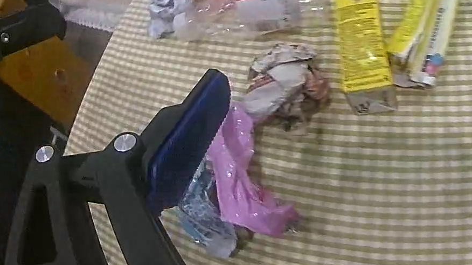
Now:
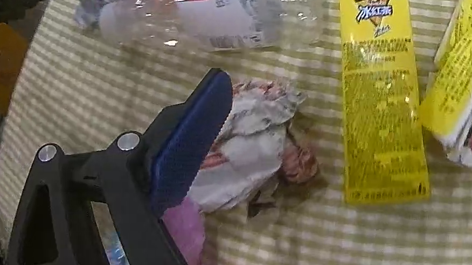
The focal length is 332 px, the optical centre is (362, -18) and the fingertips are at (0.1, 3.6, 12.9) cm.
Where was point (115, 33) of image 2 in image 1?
[185, 32]
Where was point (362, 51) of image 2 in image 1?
[347, 10]
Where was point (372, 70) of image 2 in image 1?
[353, 19]
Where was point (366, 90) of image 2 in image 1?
[350, 29]
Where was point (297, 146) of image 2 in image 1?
[314, 75]
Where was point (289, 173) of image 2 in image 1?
[310, 89]
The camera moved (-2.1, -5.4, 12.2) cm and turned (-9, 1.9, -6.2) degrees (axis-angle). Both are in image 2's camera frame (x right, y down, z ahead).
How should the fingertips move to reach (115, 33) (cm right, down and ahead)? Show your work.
Same point in image 1: (185, 32)
Lens distortion: too large to triangulate
Depth by eye ≈ 18.6 cm
Right of the camera ≈ -17.6 cm
Down from the camera ≈ 3.6 cm
Offset = (right, down, depth) - fingertips = (-17.6, 3.6, 18.6) - (0.1, 3.6, 12.9) = (-17.7, 0.0, 5.7) cm
Would closing now pinch that exact spot? no
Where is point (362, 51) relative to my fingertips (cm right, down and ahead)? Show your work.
Same point in image 1: (347, 10)
Lens distortion: small
Without the rotation = (347, 10) rotated by (9, -1.9, 6.2) degrees = (336, -45)
Shift in y = -45 - 51 = -96 px
Pixels from centre = -45 - (-18) = -27 px
Depth = (focal length × move down - pixels from centre × move ahead) / shift = (332 × (-5.4) - (-27) × 12.2) / (-96) = (-1792.8 - (-329.4)) / (-96) = -1463.4 / (-96) = 15.2 cm
Right of the camera = (x - centre x) × depth / focal length = (362 - 362) × 15.2 / 332 = 0.0 cm
Down from the camera = (y - centre y) × depth / focal length = (51 - (-18)) × 15.2 / 332 = 3.2 cm
Offset = (right, down, depth) - fingertips = (0.0, 3.2, 15.2) - (0.1, 3.6, 12.9) = (-0.1, -0.4, 2.3) cm
Would closing now pinch that exact spot? no
